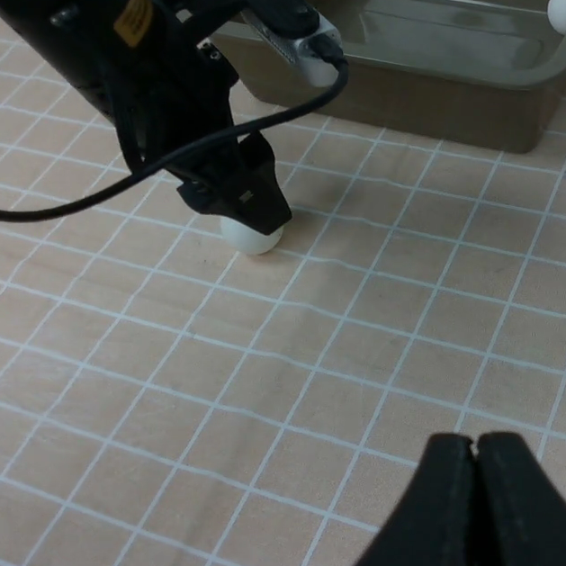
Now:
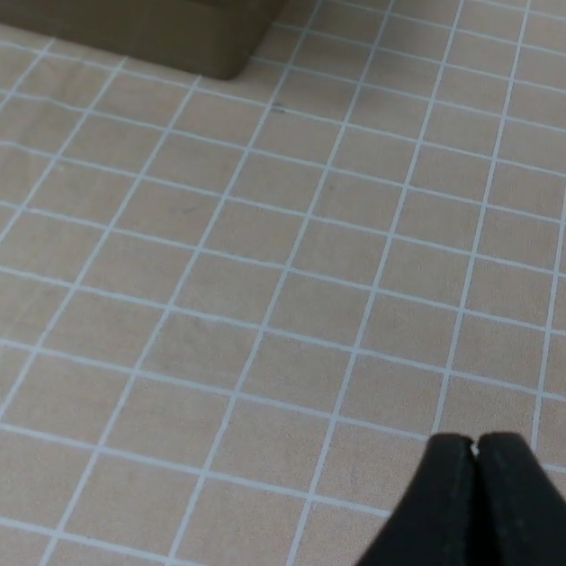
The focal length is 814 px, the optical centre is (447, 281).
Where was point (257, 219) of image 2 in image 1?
[557, 276]
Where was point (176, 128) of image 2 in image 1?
[485, 198]
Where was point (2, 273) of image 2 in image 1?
[358, 325]
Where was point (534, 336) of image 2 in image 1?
out of view
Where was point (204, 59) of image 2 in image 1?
[507, 138]
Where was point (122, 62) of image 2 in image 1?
[439, 145]
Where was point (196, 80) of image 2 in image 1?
[499, 155]
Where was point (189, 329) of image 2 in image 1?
[505, 374]
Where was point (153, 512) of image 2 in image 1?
hidden
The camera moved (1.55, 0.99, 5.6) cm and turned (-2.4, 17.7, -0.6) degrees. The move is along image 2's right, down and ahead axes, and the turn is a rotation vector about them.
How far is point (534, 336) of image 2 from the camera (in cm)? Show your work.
Match in image 1: out of view, so can't triangulate
Depth by eye ≈ 42.9 cm
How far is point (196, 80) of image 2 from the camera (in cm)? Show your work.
Match in image 1: (499, 155)
Lens distortion: small
With the camera's turn undone = (499, 155) rotated by (2.4, -17.7, 0.6) degrees = (244, 115)
Parallax in x = 244 - 196 = 48 px
Pixels from centre = 244 - 447 = -203 px
Depth = (focal length · move right - pixels from centre · move ahead) / parallax = (814 · 1.55 - (-203) · 5.6) / 48 = (1261.7 - (-1136.8)) / 48 = 2398.5 / 48 = 50.0 cm
